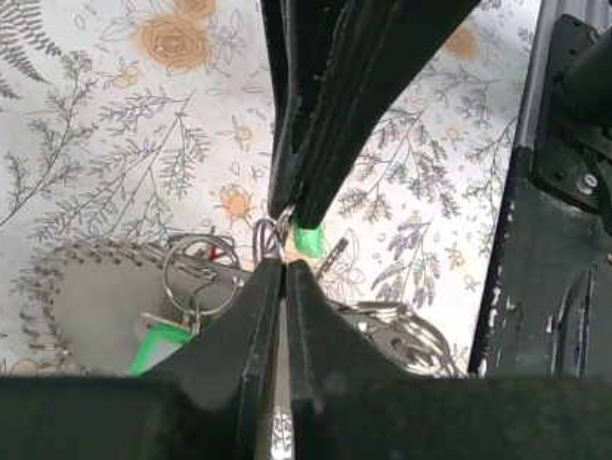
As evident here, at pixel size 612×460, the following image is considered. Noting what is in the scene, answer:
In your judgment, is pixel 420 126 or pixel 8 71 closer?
pixel 8 71

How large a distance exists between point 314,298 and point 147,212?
204mm

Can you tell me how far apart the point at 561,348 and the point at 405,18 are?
288 mm

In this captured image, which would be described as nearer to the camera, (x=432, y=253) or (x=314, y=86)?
(x=314, y=86)

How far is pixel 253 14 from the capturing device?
15.29 inches

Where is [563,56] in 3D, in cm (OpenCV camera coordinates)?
(21.0, -14.1, 46.1)

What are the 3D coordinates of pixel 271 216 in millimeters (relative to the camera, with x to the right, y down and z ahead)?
(-9, -4, 153)

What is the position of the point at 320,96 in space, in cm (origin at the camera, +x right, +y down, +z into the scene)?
(0.3, -2.9, 12.4)

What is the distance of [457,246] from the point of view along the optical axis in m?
0.353

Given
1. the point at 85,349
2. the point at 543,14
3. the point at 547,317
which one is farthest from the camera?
the point at 543,14

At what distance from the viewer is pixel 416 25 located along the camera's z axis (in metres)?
0.110

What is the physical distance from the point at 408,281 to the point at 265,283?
0.217m

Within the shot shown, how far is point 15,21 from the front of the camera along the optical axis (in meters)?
0.325

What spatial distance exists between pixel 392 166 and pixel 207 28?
0.150 m

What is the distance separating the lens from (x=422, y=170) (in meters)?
0.372

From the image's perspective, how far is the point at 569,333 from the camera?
0.347 meters

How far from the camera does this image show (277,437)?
0.115 m

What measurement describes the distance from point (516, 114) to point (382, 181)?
141mm

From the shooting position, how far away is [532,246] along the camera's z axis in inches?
14.55

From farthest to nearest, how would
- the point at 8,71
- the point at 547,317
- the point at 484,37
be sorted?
the point at 484,37
the point at 547,317
the point at 8,71

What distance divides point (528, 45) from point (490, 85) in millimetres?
75

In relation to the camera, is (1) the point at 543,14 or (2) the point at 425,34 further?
(1) the point at 543,14

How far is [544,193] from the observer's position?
395mm
